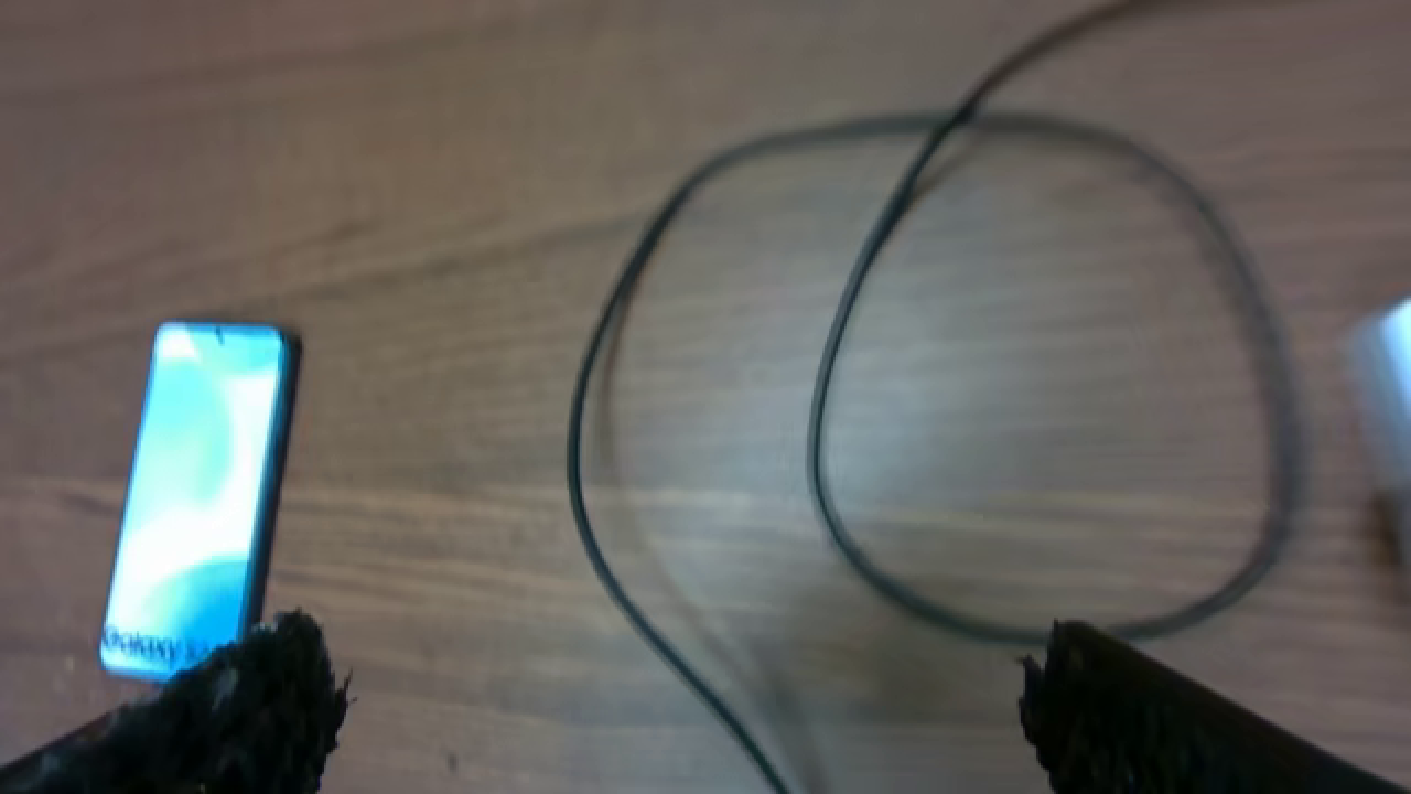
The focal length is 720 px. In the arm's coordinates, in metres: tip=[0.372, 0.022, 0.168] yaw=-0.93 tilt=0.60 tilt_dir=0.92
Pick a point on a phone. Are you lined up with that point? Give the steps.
Phone: at (208, 459)
Going straight down, the gripper lands at: (792, 555)
Gap right in the picture ≈ -0.265 m
Gap up in the picture ≈ 0.038 m
Picture right, in the arm's axes = (cos(yaw), sin(yaw)) = (cos(-0.93), sin(-0.93)) = (0.598, -0.802)
Picture up, in the arm's axes = (-sin(yaw), cos(yaw)) = (0.802, 0.598)
Move = gap right × picture right + gap up × picture up = -0.265 × (0.598, -0.802) + 0.038 × (0.802, 0.598) = (-0.128, 0.235) m
Goal = tip + move = (0.372, 0.022) + (-0.128, 0.235) = (0.244, 0.257) m
Distance to move = √((-0.128)² + 0.235²) = 0.268 m
Lined up (within 0.02 m)? 0.268 ≥ 0.02, so no
